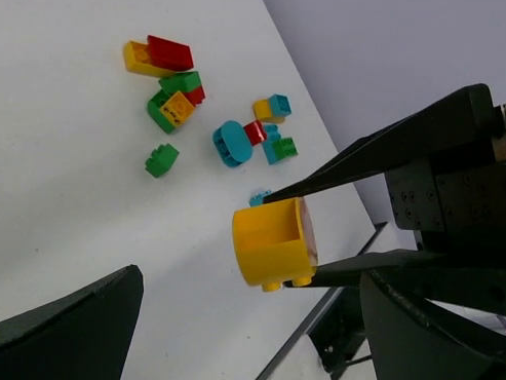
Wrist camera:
Horizontally in the image, the yellow lego @ [274, 244] is, relative to the green brick @ [188, 80], to the right.
the depth move for the yellow lego @ [274, 244] to reach the green brick @ [188, 80], relative to the camera, is farther
The yellow lego @ [274, 244] sits, compared with the small green lego @ [162, 157], to the right in the photo.
Considering only the image's vertical axis, the way the yellow lego @ [274, 244] lies from the green brick @ [188, 80] is down.
Toward the small green lego @ [162, 157], the green brick @ [188, 80] must move in the image in this vertical direction: down.
Compared with the yellow lego @ [274, 244], the small green lego @ [162, 157] is, in distance from the camera, farther.
